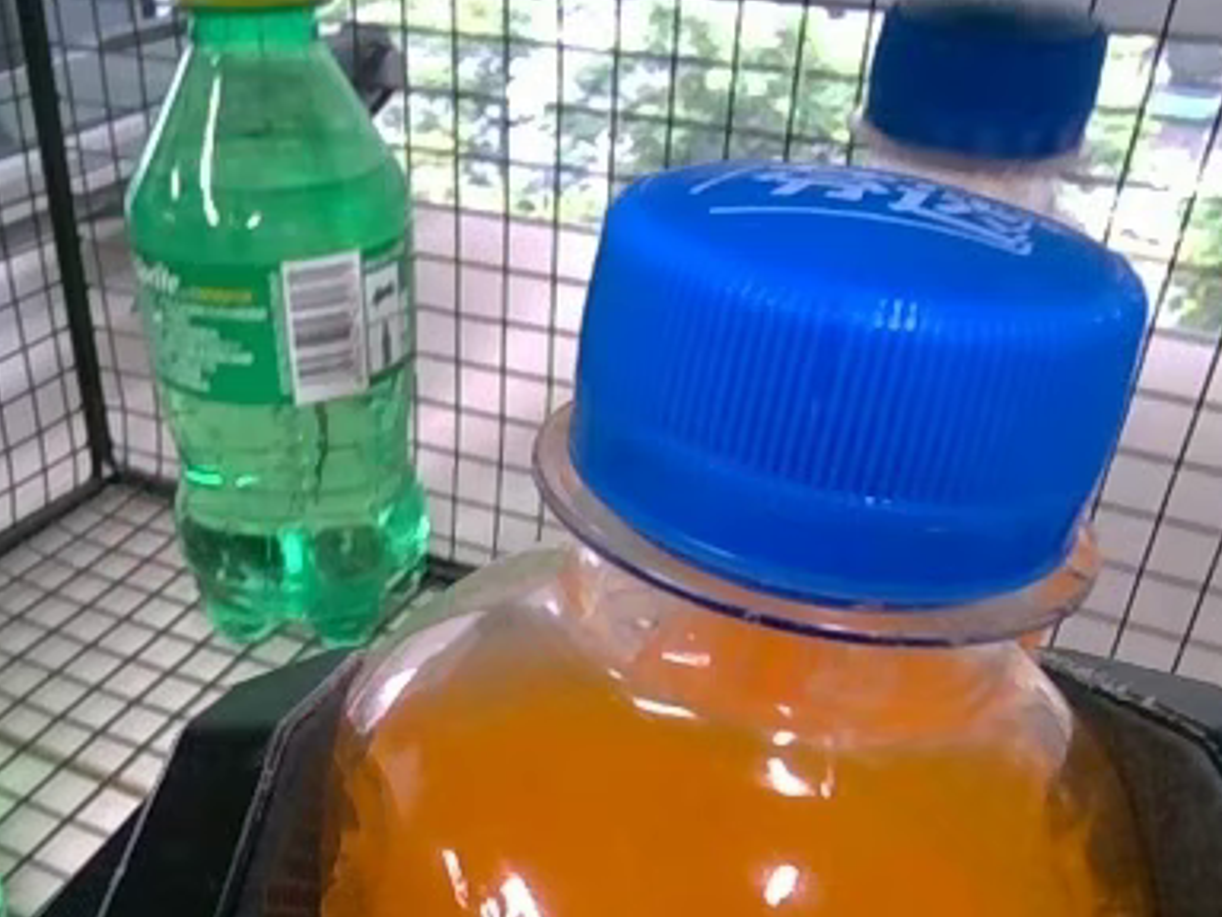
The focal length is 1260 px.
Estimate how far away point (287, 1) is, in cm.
26.3
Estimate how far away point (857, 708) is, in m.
0.068
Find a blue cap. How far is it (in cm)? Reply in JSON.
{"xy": [857, 380], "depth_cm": 5.7}
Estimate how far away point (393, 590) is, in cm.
34.3
